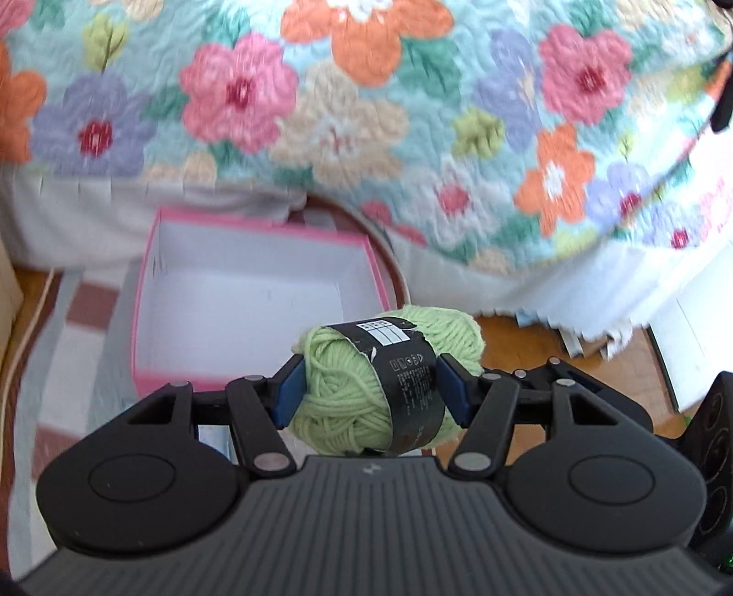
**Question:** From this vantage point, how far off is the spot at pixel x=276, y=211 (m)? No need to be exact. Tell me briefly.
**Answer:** Estimated at 0.49 m.

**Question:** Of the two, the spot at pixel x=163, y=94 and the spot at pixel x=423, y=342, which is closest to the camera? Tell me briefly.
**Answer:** The spot at pixel x=423, y=342 is closer to the camera.

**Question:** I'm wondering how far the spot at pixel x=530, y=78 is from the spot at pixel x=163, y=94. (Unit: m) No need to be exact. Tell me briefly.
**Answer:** 0.41 m

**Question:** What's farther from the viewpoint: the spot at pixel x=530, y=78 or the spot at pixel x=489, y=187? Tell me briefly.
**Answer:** The spot at pixel x=489, y=187.

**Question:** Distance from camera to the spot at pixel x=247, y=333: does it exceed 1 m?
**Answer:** no

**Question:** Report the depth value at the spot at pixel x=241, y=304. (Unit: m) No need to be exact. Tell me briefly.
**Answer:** 0.44 m or so.

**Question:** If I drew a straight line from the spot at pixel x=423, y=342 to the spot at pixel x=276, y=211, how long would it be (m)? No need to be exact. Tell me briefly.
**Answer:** Around 0.40 m, point to point.

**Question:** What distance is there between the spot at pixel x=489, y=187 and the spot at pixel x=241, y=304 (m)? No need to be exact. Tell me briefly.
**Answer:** 0.35 m

